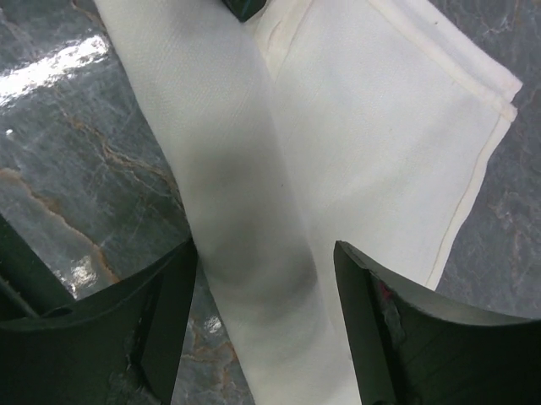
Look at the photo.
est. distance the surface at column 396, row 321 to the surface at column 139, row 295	6.5 cm
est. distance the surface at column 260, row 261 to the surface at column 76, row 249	8.0 cm
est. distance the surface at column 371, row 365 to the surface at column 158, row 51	13.4 cm
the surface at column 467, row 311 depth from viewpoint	7.2 cm
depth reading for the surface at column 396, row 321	7.8 cm
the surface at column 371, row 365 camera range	9.8 cm
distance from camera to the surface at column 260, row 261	15.9 cm
